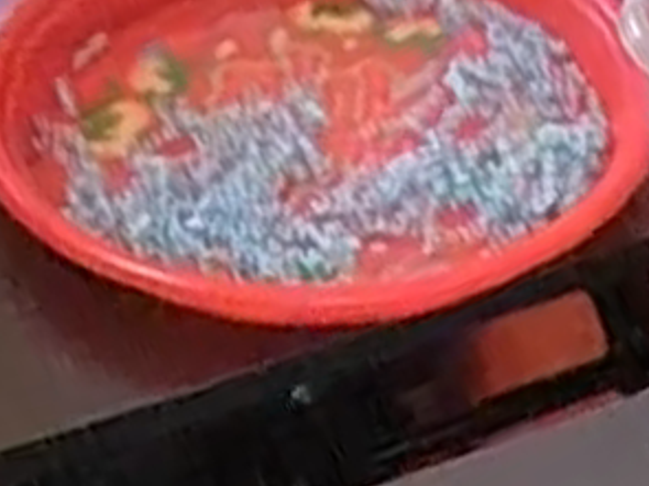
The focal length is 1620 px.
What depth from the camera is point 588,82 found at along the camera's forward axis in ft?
2.053

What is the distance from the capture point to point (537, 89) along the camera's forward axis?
2.027ft

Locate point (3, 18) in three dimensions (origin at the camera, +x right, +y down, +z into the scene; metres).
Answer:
(-0.133, -0.093, 0.688)

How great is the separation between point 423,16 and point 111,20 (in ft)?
0.439

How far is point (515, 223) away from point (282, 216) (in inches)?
3.16

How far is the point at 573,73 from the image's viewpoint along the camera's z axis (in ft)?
2.055

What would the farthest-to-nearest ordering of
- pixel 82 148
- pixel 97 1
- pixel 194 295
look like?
pixel 97 1, pixel 82 148, pixel 194 295

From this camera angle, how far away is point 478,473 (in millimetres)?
473

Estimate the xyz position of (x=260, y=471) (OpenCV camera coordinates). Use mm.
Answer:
(-23, 81, 573)

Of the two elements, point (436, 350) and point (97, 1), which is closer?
point (436, 350)

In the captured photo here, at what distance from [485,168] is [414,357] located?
3.22 inches

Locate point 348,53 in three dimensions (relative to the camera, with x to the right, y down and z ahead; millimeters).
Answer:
(10, -77, 664)

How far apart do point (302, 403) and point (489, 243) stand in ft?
0.273

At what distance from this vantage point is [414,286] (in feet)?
1.720

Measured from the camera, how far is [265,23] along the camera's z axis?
67.1 cm

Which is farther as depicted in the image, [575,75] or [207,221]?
[575,75]

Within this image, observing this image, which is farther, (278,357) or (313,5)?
(313,5)

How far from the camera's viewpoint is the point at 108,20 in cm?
69.8

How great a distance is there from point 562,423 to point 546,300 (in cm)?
6.5

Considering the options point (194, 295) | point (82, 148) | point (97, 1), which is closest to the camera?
point (194, 295)

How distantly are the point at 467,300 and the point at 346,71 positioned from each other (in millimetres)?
153

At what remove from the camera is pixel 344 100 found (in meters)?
0.633

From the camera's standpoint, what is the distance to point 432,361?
1.794ft
